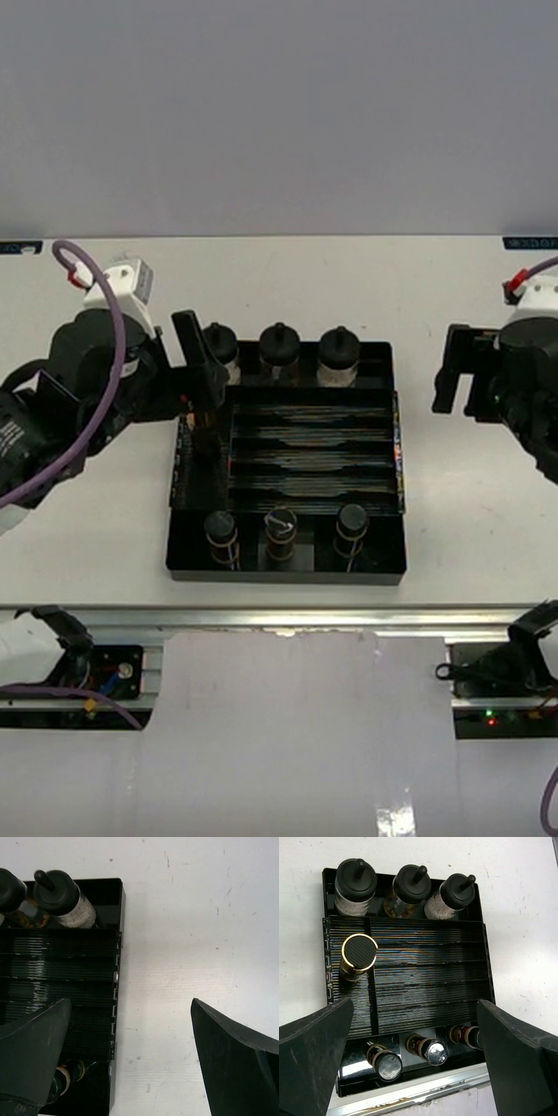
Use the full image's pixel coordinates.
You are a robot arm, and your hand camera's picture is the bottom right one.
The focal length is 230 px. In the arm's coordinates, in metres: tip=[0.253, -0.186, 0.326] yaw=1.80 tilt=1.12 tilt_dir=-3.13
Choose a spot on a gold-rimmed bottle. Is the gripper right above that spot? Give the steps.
Gold-rimmed bottle: at (359, 953)
Spot straight below the gripper: (353, 1016)
Gap right in the picture: about -0.020 m (measured parallel to the ground, though from here the point appears right of the landing spot)
Gap up in the picture: about 0.069 m
Picture right, in the arm's axes = (cos(yaw), sin(yaw)) = (cos(1.80), sin(1.80)) = (-0.227, 0.974)
Picture up, in the arm's axes = (-sin(yaw), cos(yaw)) = (-0.974, -0.227)
Move = gap right * picture right + gap up * picture up = -0.020 * (-0.227, 0.974) + 0.069 * (-0.974, -0.227) = (-0.063, -0.035) m
Target = tip + move = (0.253, -0.186) + (-0.063, -0.035) = (0.190, -0.221) m
Length of the move = sqrt((-0.063)^2 + (-0.035)^2) = 0.072 m
Lined up (within 0.02 m)? 0.072 >= 0.02, so no
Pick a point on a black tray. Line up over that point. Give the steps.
Black tray: at (487, 962)
Spot straight below the gripper: (353, 1016)
Gap right in the picture: about 0.263 m
Gap up in the picture: about 0.115 m
Picture right, in the arm's axes = (cos(yaw), sin(yaw)) = (cos(1.80), sin(1.80)) = (-0.227, 0.974)
Picture up, in the arm's axes = (-sin(yaw), cos(yaw)) = (-0.974, -0.227)
Move = gap right * picture right + gap up * picture up = 0.263 * (-0.227, 0.974) + 0.115 * (-0.974, -0.227) = (-0.172, 0.230) m
Target = tip + move = (0.253, -0.186) + (-0.172, 0.230) = (0.081, 0.044) m
Length of the move = sqrt((-0.172)^2 + 0.230^2) = 0.287 m
Already lined up (within 0.02 m)? 0.287 >= 0.02, so no
